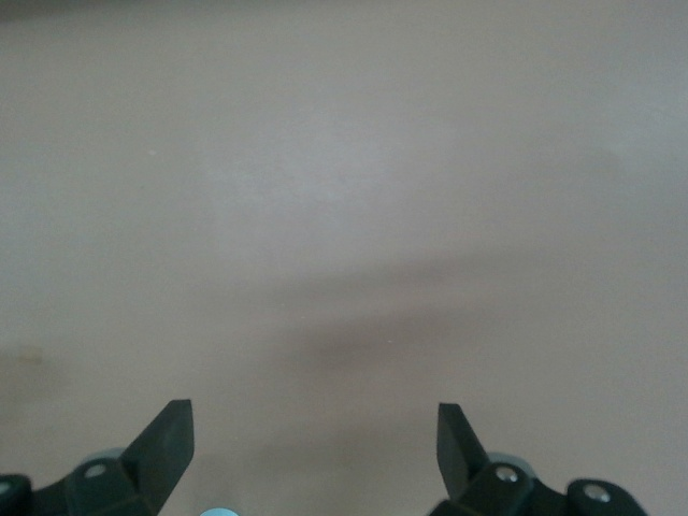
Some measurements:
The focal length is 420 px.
what's the real distance the spot at pixel (671,359) to the spot at pixel (659,187)
(in mm) 241
Estimate depth: the spot at pixel (244,149). (in mm) 542
Quick one: depth of the spot at pixel (659,187), in mm? 554
depth from camera for the spot at pixel (671,359)
(in mm) 577
